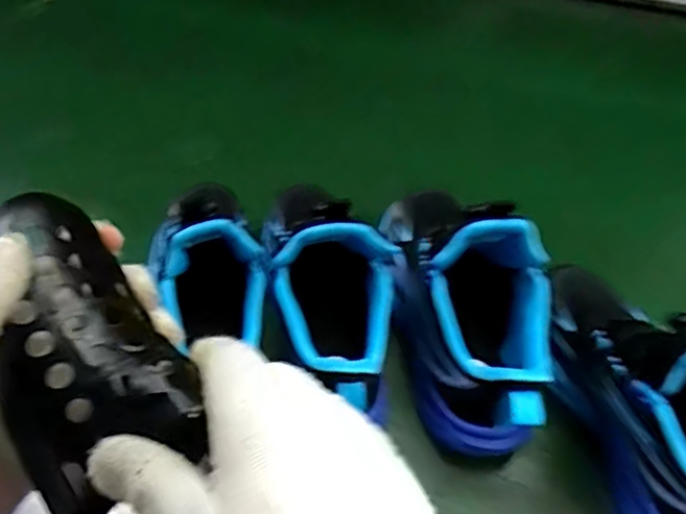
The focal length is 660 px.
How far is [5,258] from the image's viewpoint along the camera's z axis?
232mm

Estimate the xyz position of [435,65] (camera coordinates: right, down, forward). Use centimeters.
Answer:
(12.9, -28.0, 100.2)

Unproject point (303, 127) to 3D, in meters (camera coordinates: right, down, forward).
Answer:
(-0.063, -0.191, 0.979)

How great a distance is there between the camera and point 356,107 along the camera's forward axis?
3.304 ft

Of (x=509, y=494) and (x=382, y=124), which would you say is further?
(x=382, y=124)

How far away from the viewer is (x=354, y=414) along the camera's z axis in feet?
0.66

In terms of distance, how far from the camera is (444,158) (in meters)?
1.00

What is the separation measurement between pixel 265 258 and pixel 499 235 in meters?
0.17

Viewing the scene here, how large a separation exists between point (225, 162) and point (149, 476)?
729 millimetres

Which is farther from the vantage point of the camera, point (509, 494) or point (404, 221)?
point (404, 221)

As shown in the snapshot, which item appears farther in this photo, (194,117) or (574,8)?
(574,8)

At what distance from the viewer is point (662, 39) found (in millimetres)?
964

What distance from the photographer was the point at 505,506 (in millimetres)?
515

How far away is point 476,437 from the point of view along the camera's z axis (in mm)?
497

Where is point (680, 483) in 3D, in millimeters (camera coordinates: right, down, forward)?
(205, 141, 444)

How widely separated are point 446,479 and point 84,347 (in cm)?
36.0

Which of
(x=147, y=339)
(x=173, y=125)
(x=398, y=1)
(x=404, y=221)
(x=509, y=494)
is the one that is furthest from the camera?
(x=398, y=1)

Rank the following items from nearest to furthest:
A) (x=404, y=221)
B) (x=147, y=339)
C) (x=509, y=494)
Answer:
(x=147, y=339)
(x=509, y=494)
(x=404, y=221)

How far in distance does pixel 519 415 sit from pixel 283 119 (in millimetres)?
634

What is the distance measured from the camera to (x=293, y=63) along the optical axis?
3.110ft

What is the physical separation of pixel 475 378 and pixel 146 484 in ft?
1.00

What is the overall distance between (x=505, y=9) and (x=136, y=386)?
91.4cm

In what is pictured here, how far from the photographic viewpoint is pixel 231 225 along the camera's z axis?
1.465ft
